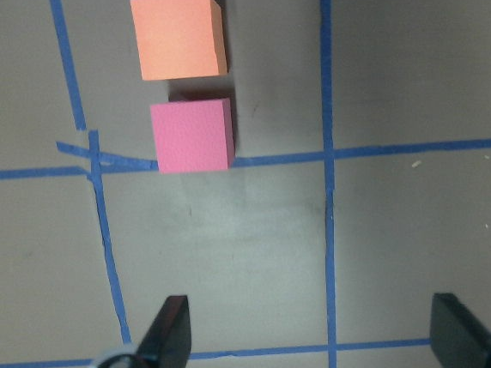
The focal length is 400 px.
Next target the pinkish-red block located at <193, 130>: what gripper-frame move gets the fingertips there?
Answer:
9.0 centimetres to the left / 6.0 centimetres up / 19.3 centimetres forward
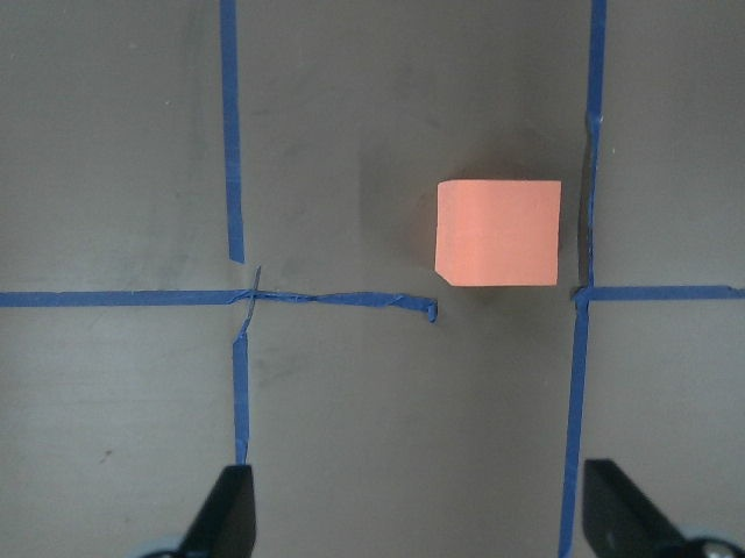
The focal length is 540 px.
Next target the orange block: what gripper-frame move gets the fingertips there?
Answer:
5.6 centimetres to the right / 7.3 centimetres up / 15.2 centimetres forward
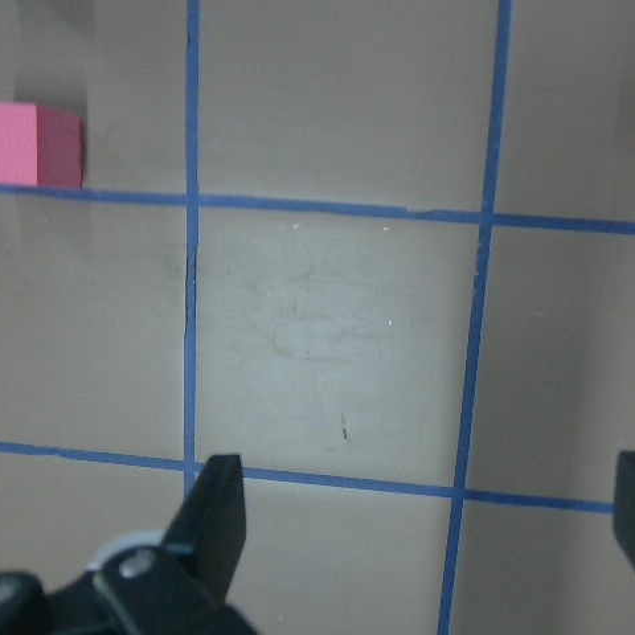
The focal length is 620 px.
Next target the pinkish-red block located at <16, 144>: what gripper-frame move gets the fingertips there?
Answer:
28.7 centimetres to the left / 10.0 centimetres up / 31.3 centimetres forward
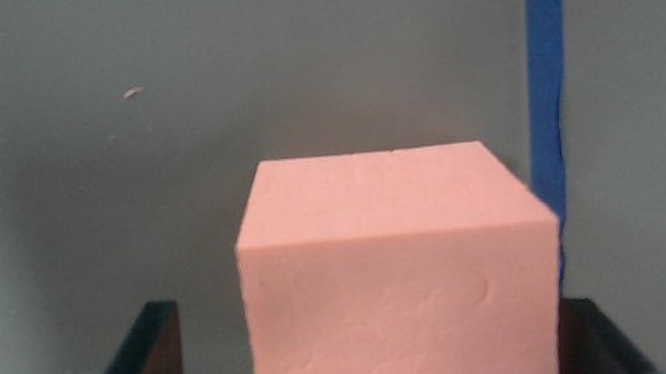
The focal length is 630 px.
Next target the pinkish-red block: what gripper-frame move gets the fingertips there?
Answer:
0.4 centimetres to the right / 2.5 centimetres up / 3.3 centimetres back
